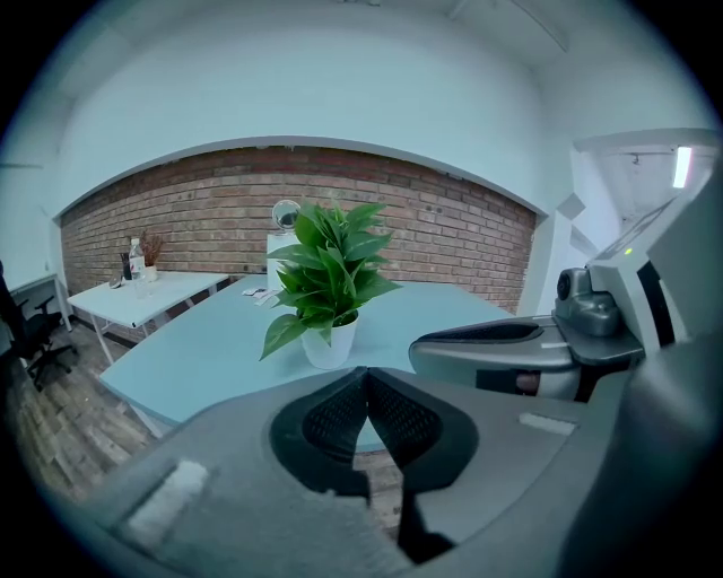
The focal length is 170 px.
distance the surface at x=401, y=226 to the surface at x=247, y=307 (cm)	79.7
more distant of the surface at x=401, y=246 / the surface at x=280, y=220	surface at x=401, y=246
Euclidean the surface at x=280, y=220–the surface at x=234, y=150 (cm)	52.5
